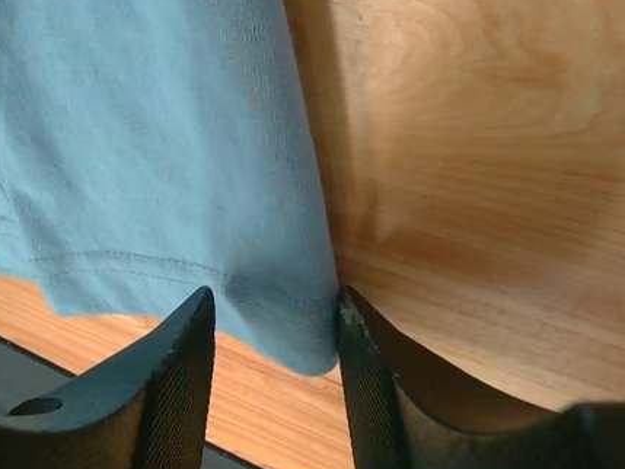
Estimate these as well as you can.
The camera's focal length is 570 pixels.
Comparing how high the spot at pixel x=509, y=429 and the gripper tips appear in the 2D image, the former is lower.
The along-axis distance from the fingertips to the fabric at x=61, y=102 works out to 4 centimetres.
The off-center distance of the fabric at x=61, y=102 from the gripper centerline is 6 centimetres to the left.
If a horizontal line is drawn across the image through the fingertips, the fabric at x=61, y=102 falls above it.
